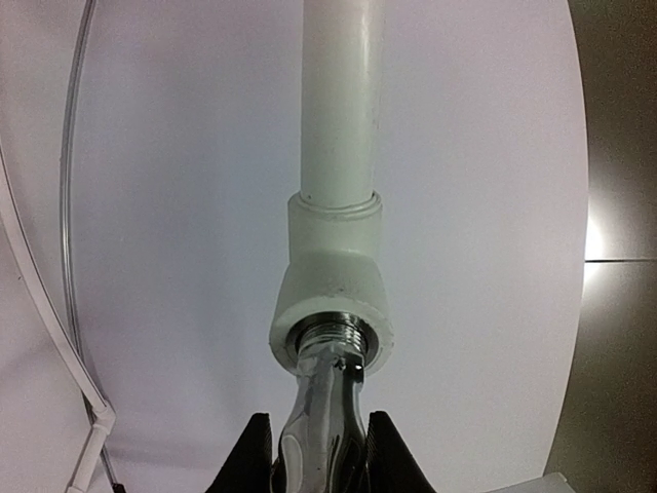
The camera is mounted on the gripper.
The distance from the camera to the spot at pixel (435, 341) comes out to five hundred thirty-three millimetres.
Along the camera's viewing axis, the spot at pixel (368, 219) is one hundred eighteen millimetres out.
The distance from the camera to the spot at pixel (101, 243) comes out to four hundred eighty-seven millimetres.
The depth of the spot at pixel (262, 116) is four hundred eighty-five millimetres.
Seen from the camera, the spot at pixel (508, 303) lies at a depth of five hundred thirty-six millimetres.
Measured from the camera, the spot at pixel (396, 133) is four hundred ninety-eight millimetres away.
